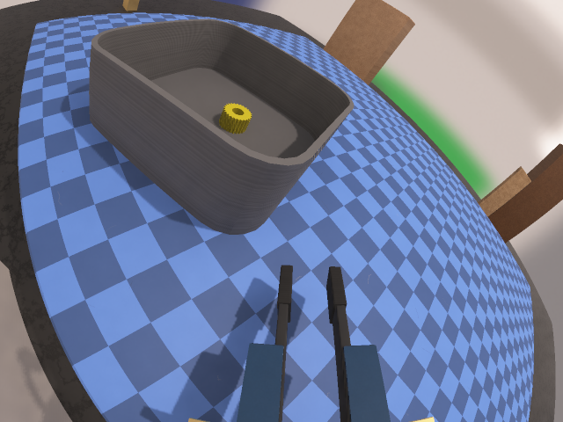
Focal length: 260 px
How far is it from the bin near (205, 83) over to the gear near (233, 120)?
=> 91 mm.
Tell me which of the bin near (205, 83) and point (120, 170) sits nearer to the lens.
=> Point (120, 170).
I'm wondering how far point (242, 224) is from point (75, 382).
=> 851 mm.
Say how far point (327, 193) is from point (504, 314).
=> 386 mm.
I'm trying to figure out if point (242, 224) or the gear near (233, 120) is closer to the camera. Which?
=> Point (242, 224).
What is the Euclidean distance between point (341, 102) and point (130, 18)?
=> 417 mm.
